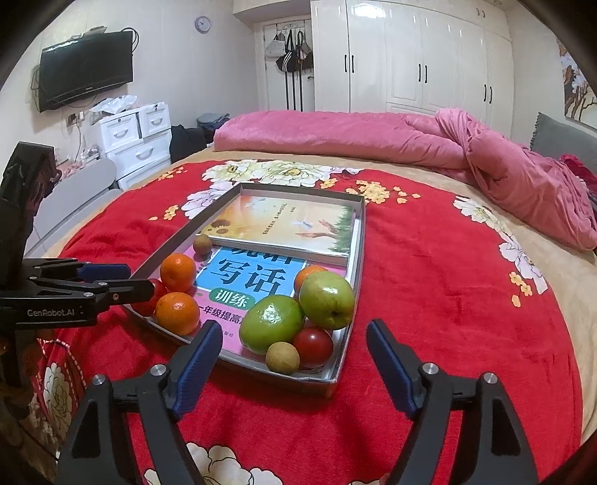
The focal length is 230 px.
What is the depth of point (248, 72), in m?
2.326
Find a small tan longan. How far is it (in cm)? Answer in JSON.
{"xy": [282, 357], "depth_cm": 14.0}
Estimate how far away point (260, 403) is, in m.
0.145
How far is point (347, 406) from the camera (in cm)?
13.8
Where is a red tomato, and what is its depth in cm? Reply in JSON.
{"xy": [313, 346], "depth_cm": 15.0}
